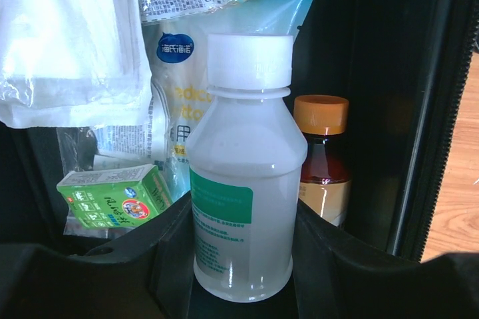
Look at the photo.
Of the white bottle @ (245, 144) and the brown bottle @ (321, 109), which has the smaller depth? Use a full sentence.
Between the white bottle @ (245, 144) and the brown bottle @ (321, 109), the lens is nearest to the white bottle.

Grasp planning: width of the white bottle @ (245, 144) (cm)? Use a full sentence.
The physical width of the white bottle @ (245, 144) comes out to 4.0 centimetres.

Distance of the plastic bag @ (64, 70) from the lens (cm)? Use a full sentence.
The distance between the lens and the plastic bag @ (64, 70) is 13.4 centimetres.

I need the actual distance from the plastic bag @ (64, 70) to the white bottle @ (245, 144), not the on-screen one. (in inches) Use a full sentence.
The segment joining the plastic bag @ (64, 70) and the white bottle @ (245, 144) has a length of 4.0 inches.

